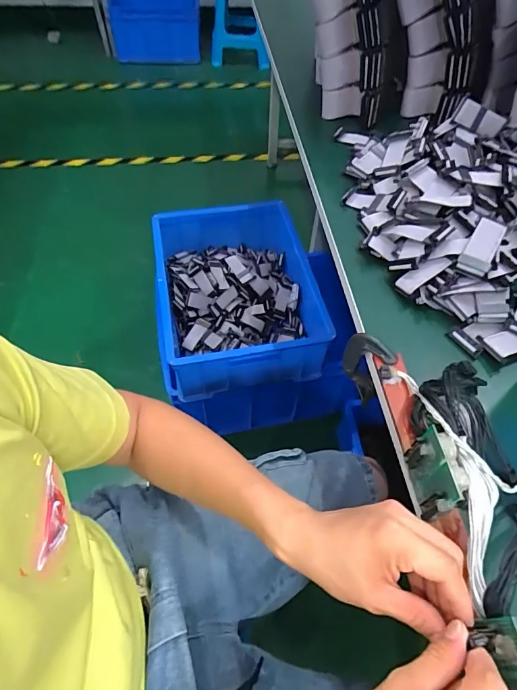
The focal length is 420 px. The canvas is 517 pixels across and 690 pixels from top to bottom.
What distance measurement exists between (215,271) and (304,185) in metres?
1.397

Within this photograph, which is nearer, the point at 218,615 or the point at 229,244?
the point at 218,615

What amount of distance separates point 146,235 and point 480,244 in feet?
5.424

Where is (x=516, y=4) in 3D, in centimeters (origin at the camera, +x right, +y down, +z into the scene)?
(42.9, -56.6, 69.4)

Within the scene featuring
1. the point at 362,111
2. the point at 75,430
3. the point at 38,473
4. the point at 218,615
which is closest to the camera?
the point at 38,473

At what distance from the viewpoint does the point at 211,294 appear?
3.425 ft

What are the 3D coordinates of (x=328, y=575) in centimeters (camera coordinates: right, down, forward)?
(5.3, 17.4, 31.5)

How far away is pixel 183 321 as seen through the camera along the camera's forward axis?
104.4cm

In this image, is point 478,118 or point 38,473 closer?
point 38,473

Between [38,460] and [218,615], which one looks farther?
[218,615]

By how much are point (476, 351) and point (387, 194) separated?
0.286 meters

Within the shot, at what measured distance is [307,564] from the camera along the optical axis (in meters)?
0.324

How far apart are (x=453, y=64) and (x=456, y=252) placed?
0.428 meters

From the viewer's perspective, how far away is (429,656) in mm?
278

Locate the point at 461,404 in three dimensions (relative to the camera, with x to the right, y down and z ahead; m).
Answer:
(0.209, 0.061, 0.428)

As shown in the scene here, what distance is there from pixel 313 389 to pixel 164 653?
80.2cm

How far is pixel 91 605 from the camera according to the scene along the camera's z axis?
32.3cm

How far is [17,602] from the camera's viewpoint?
241 mm

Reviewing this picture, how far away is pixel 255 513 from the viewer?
0.366 meters

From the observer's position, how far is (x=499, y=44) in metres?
0.726

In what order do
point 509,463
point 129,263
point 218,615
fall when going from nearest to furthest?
point 509,463
point 218,615
point 129,263

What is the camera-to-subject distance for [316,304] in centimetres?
106.5

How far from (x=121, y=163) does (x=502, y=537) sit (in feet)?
7.932
